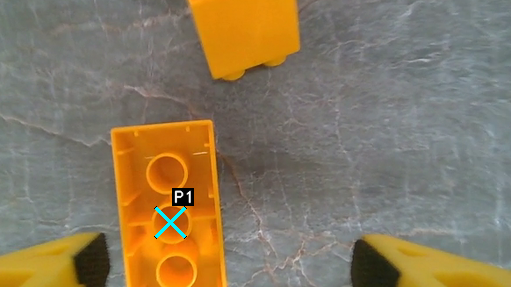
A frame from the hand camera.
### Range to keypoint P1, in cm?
11.3 cm

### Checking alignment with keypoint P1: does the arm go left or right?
Left

